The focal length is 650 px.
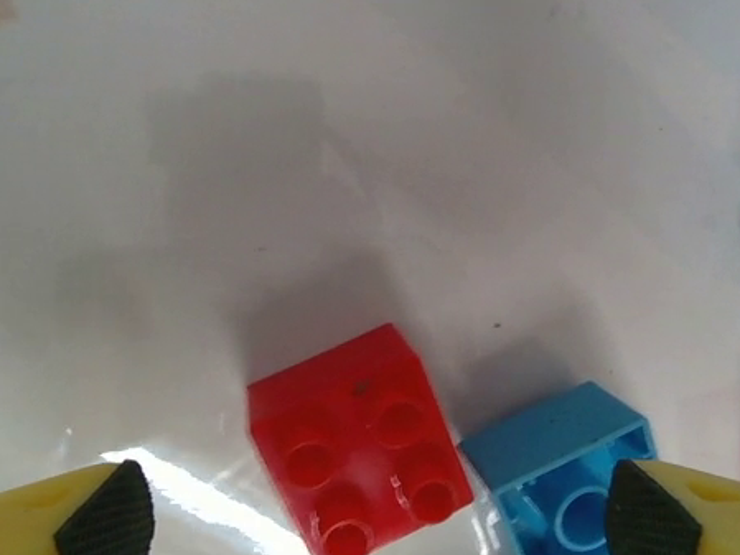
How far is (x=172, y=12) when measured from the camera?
10.9 cm

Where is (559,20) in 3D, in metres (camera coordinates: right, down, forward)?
(0.037, -0.050, 0.123)

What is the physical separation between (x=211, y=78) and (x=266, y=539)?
3.57 inches

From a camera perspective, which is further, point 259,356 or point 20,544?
point 259,356

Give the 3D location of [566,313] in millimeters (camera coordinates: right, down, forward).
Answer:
(41, 7, 136)

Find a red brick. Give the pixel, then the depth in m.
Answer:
(358, 466), 0.113 m

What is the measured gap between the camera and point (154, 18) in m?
0.109

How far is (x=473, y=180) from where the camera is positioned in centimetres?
12.6

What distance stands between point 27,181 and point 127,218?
0.058 feet

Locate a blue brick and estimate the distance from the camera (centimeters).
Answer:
(564, 491), 11.9 centimeters

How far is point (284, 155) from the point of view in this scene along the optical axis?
118 millimetres

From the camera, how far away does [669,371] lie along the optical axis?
0.144m

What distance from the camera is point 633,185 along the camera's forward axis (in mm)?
133

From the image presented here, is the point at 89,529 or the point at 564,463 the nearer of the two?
the point at 89,529

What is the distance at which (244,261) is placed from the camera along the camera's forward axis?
12.0 cm

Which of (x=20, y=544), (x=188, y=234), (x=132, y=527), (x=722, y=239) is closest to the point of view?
(x=20, y=544)

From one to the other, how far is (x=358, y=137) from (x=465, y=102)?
0.071 feet

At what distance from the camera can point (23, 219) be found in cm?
11.1
